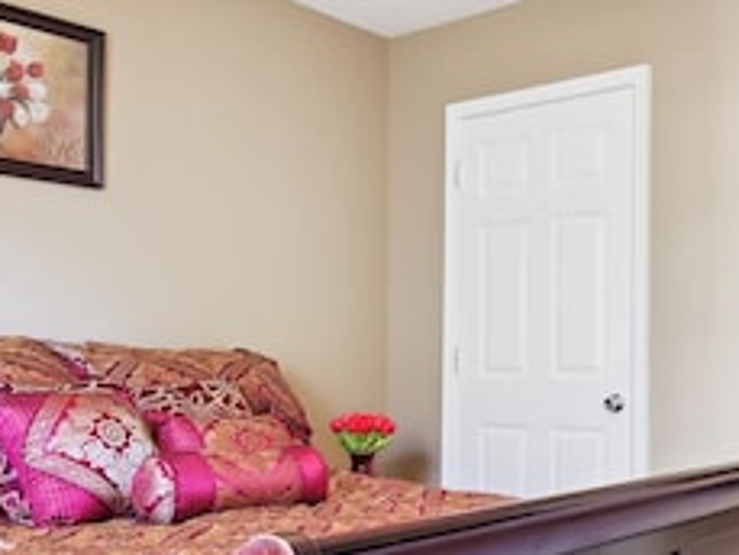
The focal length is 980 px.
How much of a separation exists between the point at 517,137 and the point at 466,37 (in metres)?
0.53

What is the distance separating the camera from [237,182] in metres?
3.81

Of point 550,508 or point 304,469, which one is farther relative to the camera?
point 304,469

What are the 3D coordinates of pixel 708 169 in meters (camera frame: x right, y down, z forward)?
(1.18, -0.38, 3.24)

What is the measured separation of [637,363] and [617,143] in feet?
2.67

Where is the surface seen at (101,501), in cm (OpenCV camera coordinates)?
(-58, 51, 230)

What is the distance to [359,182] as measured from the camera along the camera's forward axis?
425 cm

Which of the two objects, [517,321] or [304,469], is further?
[517,321]

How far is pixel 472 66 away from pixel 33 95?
1676 mm

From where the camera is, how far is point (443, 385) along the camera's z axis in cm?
407

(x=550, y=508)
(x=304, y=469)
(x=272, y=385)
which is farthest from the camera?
(x=272, y=385)

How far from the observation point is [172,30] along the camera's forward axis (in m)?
3.66

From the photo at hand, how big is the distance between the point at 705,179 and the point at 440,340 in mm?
1347

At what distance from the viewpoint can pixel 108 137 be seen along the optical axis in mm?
3457

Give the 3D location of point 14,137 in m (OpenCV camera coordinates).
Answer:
(-1.04, -0.42, 3.24)

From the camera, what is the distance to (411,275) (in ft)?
13.9

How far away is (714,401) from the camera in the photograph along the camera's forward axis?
316 centimetres

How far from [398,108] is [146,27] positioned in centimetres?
118

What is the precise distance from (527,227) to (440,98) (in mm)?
743

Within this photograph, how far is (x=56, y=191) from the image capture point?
3329mm

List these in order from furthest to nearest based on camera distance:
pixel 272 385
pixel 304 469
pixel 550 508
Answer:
1. pixel 272 385
2. pixel 304 469
3. pixel 550 508

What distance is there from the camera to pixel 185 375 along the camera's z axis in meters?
3.06
